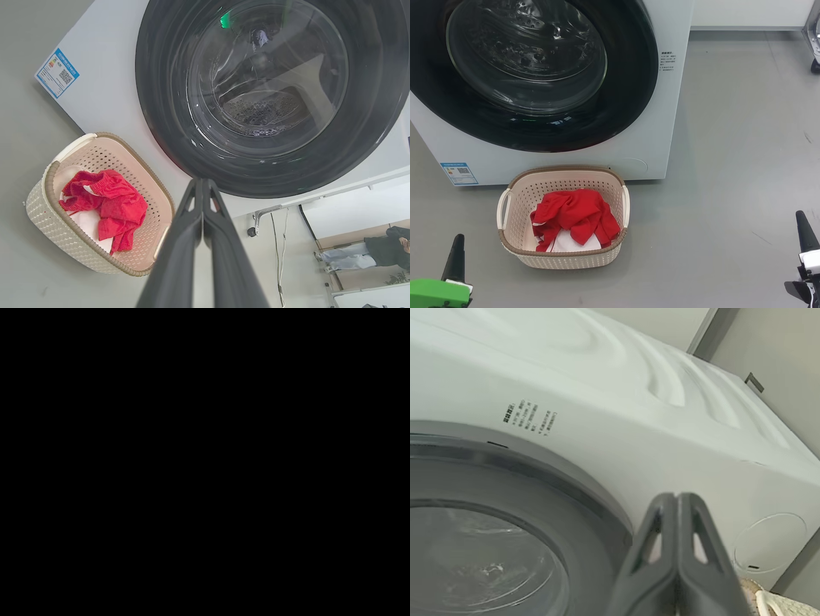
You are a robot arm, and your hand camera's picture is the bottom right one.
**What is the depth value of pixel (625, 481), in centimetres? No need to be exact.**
49 cm

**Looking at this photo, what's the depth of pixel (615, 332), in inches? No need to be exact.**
27 in

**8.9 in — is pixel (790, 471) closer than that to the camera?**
No

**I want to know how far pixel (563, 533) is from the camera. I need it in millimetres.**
482 mm

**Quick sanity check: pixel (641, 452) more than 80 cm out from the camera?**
No

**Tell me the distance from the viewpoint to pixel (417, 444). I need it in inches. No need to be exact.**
16 in

